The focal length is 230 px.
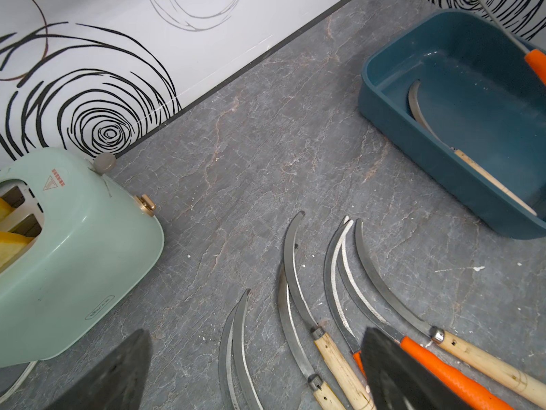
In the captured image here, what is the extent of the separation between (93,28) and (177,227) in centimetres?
29.5

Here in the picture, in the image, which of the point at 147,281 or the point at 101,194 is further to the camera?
the point at 147,281

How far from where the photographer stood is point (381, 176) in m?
0.396

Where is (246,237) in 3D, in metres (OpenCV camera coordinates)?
(-0.043, 0.049, 0.359)

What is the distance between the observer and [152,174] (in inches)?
15.74

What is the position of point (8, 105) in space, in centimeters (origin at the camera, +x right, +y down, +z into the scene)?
(-37.5, -13.2, 29.7)

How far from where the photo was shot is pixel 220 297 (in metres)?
0.327

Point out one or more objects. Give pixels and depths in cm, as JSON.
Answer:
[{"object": "mint toaster", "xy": [54, 266], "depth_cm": 19.7}]

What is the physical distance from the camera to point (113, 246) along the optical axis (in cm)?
24.3

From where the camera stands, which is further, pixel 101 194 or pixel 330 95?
pixel 330 95

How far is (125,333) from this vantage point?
0.308m

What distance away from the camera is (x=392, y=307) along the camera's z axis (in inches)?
12.73

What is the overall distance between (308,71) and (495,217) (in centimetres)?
38.7

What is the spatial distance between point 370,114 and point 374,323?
31.2 centimetres

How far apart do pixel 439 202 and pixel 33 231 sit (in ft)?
1.716

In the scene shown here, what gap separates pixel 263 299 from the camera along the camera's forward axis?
327 mm

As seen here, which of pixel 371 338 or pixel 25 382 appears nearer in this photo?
pixel 371 338

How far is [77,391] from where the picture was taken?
0.057 meters
